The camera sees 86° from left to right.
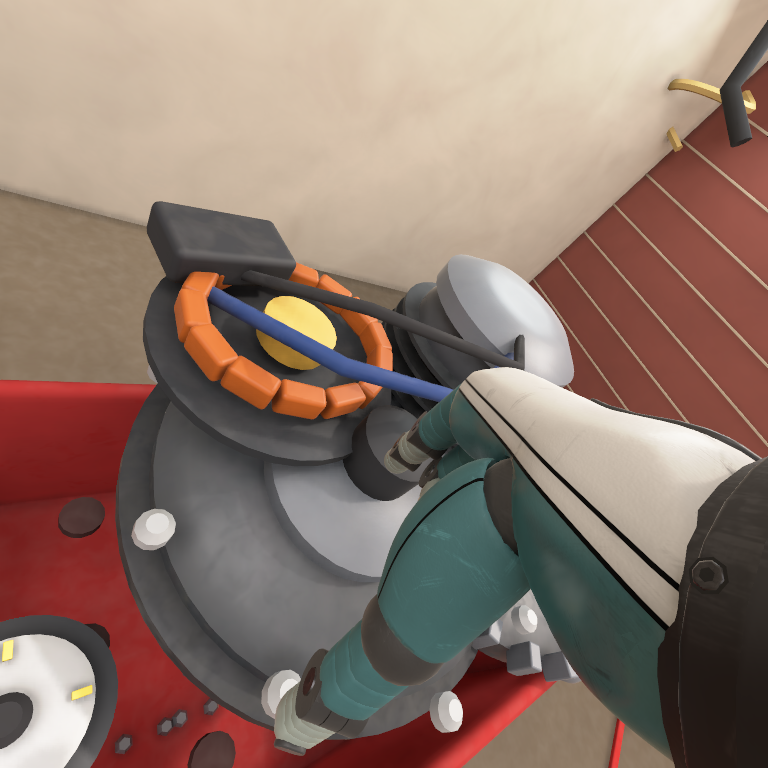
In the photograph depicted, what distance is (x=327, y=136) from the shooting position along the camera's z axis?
162.1cm

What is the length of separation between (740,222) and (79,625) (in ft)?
9.823

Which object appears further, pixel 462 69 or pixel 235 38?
pixel 462 69

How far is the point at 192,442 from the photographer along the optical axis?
500 mm

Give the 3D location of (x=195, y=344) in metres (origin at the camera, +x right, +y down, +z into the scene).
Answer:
(-0.195, -0.041, 0.423)

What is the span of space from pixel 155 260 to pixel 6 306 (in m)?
0.528

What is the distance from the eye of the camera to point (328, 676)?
0.108 metres

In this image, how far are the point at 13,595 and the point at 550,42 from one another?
94.67 inches

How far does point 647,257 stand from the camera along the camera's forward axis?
2.454m

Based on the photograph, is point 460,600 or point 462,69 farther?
point 462,69

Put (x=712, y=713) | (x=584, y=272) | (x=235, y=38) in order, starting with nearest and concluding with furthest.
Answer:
(x=712, y=713) < (x=235, y=38) < (x=584, y=272)

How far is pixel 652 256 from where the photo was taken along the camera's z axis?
7.985ft

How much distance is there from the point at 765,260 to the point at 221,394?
2717 mm

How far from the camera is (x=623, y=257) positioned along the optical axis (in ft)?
8.381

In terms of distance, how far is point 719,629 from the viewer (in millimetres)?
41

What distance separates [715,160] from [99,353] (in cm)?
306.2

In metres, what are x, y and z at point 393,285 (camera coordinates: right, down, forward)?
(0.059, -0.609, 2.524)

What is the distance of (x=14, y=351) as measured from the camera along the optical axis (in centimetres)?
112.1

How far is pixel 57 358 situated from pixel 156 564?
1029mm

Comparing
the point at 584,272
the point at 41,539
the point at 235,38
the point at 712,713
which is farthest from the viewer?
the point at 584,272

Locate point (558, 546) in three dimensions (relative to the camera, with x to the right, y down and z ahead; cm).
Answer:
(2.7, 2.5, 6.3)

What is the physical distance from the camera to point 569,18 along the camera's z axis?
1.567 metres

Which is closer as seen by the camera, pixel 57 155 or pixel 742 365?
pixel 57 155
